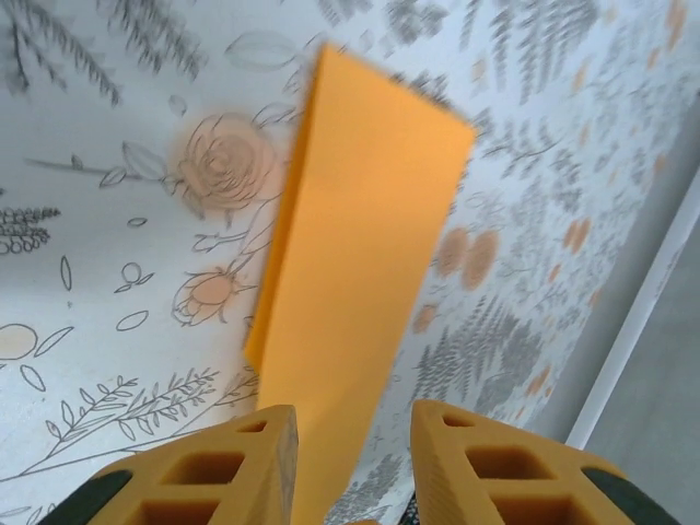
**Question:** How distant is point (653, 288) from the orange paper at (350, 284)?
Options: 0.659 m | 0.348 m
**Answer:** 0.659 m

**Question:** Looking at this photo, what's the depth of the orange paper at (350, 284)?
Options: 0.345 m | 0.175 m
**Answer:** 0.175 m

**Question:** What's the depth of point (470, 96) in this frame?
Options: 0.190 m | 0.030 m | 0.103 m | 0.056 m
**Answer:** 0.190 m

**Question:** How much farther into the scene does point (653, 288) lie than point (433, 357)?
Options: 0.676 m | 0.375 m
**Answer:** 0.375 m

